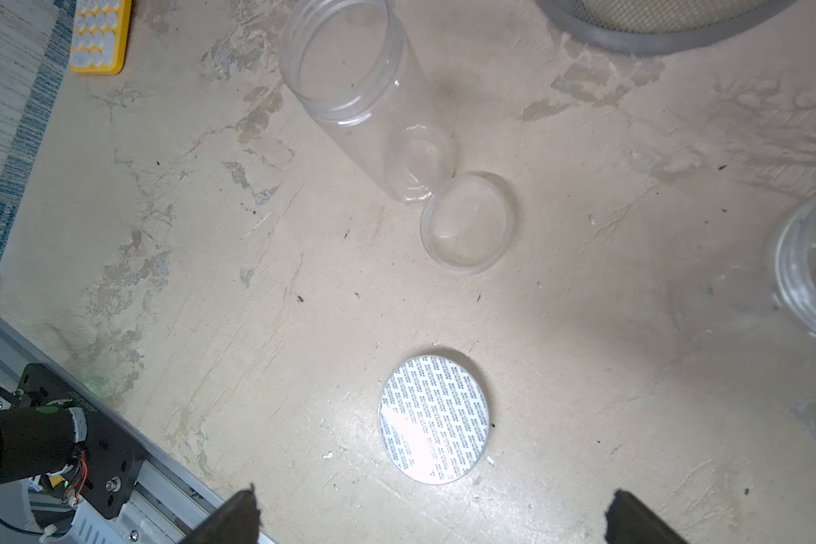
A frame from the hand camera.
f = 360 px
With y measured upward from the image's bottom edge, is the y of the jar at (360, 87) less than the y of the round lid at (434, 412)?
no
Should the photographer's focus distance for the round lid be set nearer or farther compared with that for the jar?
farther
Suppose the jar and the round lid traded spots. Would the jar then be nearer the camera than the round lid?
no
